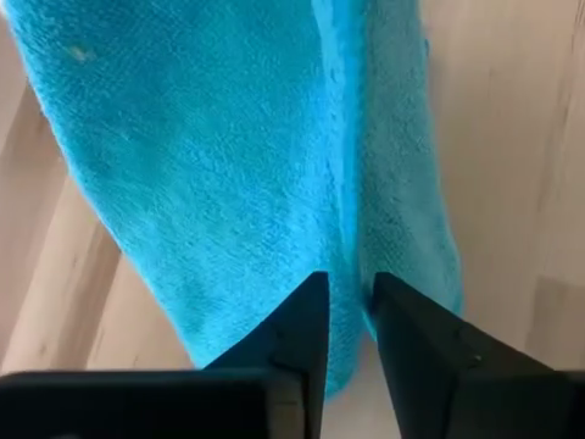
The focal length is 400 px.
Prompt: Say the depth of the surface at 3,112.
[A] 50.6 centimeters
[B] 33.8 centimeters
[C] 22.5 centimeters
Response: C

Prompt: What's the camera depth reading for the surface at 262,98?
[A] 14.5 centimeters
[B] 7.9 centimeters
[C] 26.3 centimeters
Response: A

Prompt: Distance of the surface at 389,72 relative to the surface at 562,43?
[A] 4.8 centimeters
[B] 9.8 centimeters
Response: B

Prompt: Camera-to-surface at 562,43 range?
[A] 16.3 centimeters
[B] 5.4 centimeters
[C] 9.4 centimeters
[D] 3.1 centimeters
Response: A

